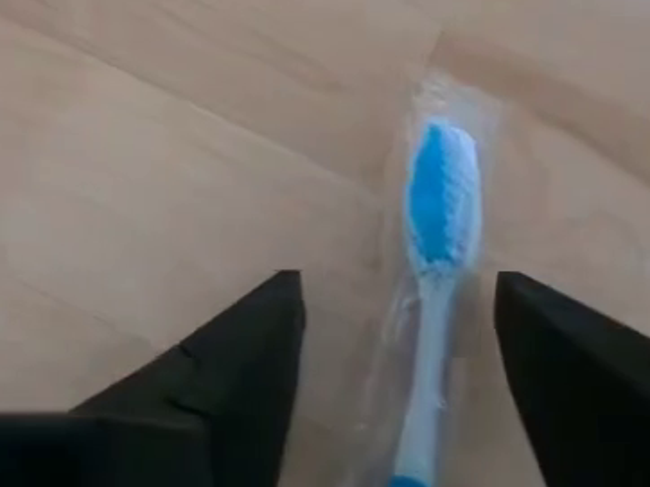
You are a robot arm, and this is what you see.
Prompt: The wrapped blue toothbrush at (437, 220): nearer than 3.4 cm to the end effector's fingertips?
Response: Yes

